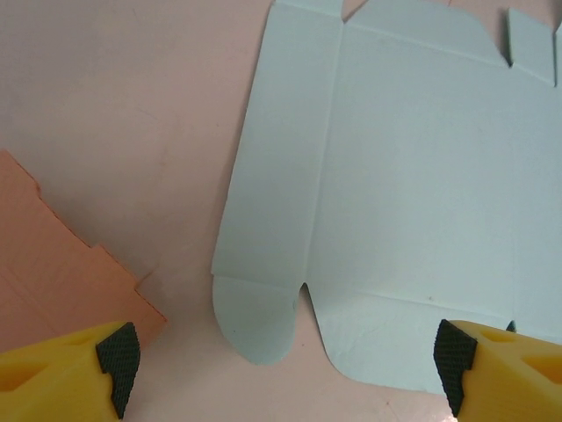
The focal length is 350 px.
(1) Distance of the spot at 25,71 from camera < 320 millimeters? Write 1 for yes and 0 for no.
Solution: 1
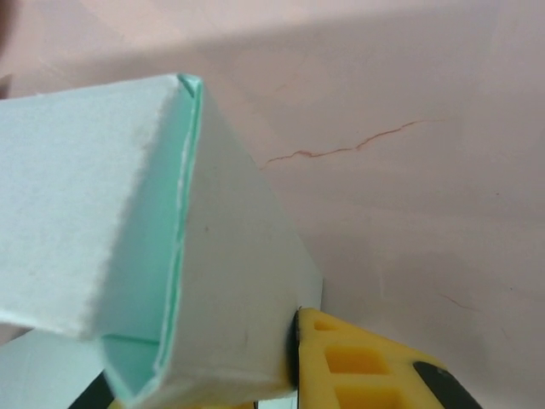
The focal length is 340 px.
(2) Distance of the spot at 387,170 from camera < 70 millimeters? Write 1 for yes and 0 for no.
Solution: 0
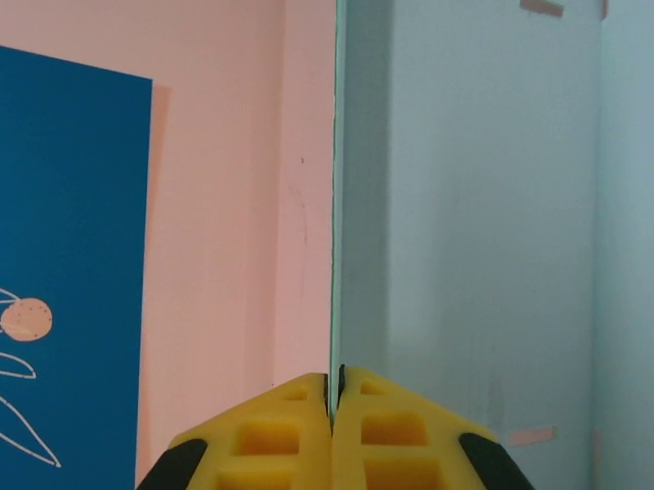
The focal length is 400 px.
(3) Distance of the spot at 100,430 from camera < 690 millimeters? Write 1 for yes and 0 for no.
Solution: 1
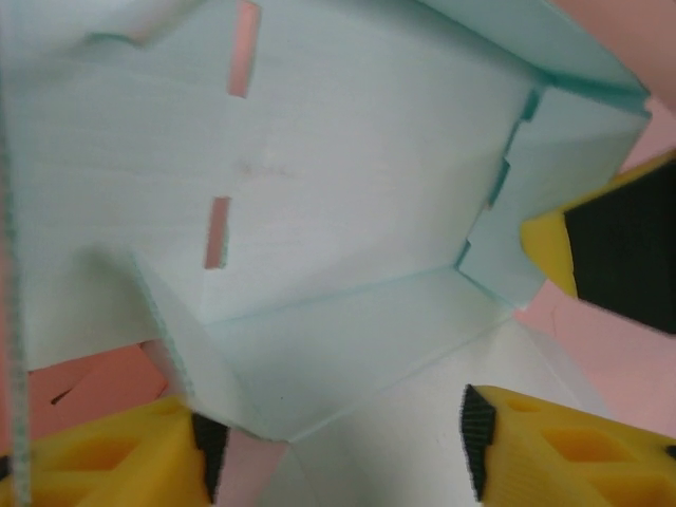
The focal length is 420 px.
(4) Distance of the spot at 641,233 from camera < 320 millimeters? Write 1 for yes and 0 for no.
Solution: 1
